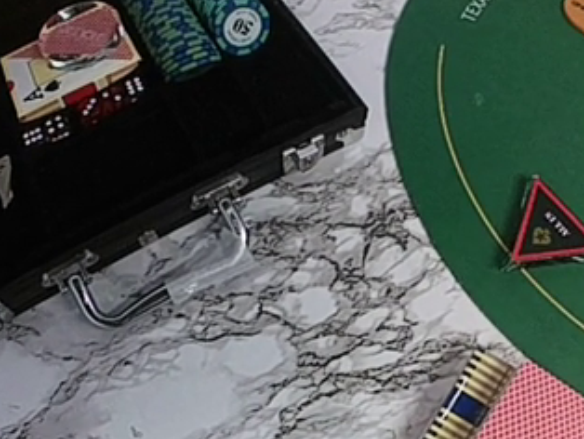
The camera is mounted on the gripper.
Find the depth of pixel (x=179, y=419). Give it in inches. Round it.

I'd estimate 13in.

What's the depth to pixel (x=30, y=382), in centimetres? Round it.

I'd say 33cm.

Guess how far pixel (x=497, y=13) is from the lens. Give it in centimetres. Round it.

45cm or so.

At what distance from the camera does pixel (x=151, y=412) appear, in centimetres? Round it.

32cm or so.

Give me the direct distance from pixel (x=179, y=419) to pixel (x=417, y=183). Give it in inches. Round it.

About 8in.

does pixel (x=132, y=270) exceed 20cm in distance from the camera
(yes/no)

yes

